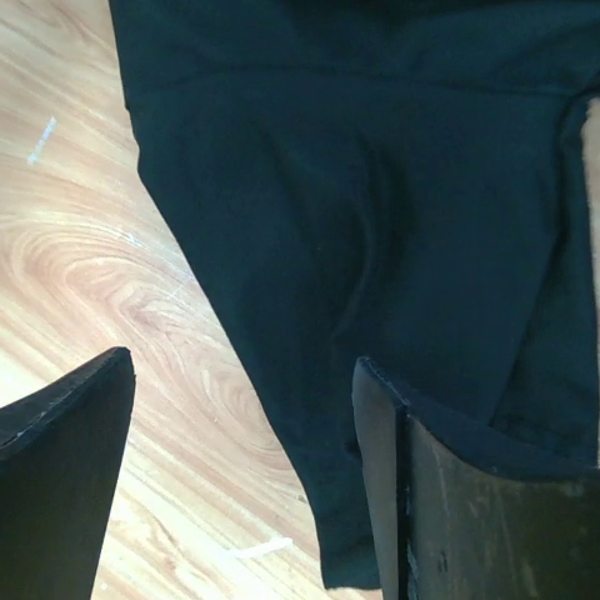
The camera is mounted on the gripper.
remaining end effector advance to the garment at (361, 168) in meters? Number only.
0.071
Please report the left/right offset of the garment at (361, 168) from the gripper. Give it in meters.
right 0.040
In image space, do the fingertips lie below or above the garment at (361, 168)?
below
